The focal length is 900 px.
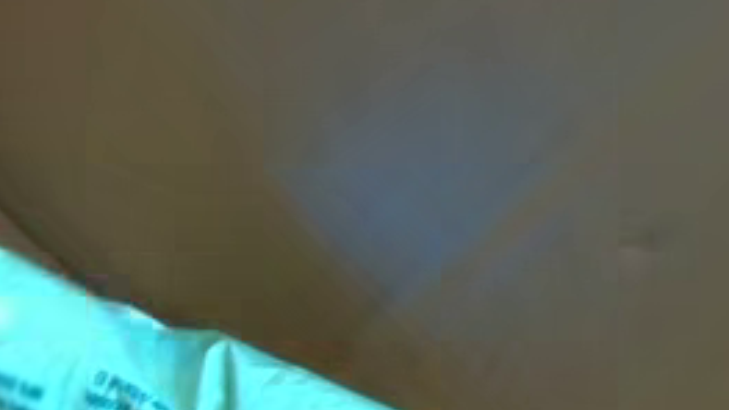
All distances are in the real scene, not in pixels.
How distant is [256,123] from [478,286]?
10.9 cm

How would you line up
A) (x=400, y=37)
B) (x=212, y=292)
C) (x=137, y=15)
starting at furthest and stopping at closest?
(x=212, y=292)
(x=137, y=15)
(x=400, y=37)

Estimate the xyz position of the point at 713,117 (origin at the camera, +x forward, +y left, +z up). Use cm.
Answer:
(27.0, -10.6, 2.6)

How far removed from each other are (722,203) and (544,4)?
84 mm

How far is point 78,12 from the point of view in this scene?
39.0cm

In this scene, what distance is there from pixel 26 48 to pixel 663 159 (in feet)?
0.92

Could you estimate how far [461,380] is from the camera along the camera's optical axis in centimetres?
37.4

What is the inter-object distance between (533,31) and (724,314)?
0.12 metres

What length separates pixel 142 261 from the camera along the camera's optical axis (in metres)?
0.44

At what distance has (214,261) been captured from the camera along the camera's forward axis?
0.42 meters

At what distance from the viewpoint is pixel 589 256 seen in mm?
315

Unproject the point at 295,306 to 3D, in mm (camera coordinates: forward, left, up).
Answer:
(403, 30, -46)

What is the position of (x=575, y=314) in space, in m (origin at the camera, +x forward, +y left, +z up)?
(0.329, -0.079, -0.041)

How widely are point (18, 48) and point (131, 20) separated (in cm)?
7.5

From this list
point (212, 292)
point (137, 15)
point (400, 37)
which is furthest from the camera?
point (212, 292)

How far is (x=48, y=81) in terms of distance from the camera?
16.46 inches

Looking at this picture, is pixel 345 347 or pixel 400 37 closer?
pixel 400 37

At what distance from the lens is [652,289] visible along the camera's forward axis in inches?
12.08

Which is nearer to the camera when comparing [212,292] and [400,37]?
[400,37]

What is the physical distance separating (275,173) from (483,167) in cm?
9.4

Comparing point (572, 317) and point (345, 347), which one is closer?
point (572, 317)

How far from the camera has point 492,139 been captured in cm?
31.4

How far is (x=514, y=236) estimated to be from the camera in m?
0.33
